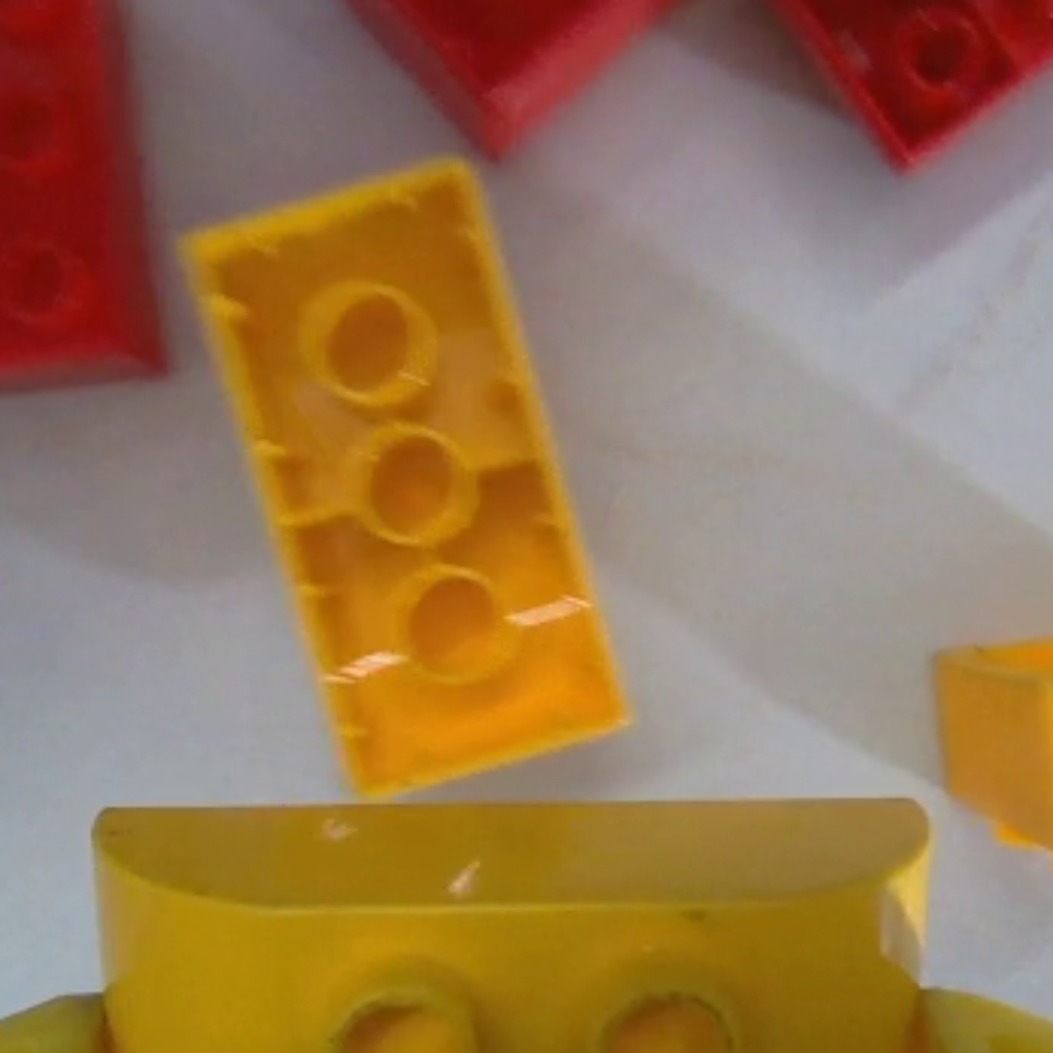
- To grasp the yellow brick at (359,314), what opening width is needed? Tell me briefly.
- roughly 0.031 m
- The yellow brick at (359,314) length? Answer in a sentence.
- That's around 0.063 m.
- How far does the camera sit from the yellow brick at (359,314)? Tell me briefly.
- Depth: 0.129 m.
